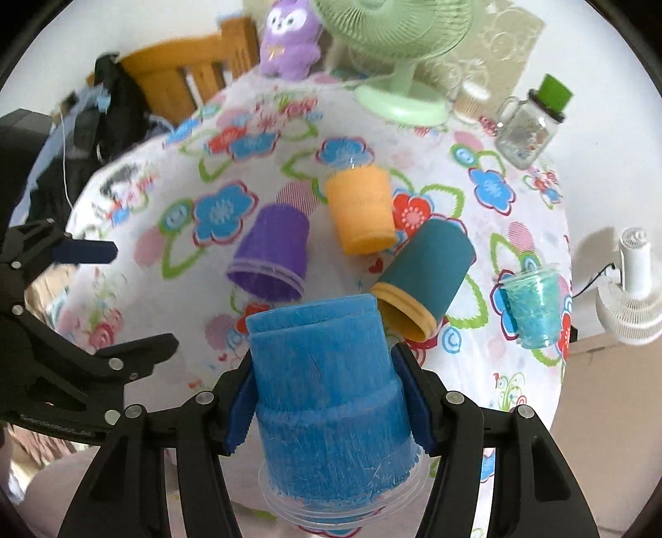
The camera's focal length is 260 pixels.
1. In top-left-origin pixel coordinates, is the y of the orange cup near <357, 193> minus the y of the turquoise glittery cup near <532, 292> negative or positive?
negative
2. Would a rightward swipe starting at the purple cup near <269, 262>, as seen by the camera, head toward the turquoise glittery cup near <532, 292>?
yes
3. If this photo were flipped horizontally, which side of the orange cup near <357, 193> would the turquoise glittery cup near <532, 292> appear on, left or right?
left
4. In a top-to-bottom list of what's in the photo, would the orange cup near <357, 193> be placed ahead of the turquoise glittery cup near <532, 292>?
yes
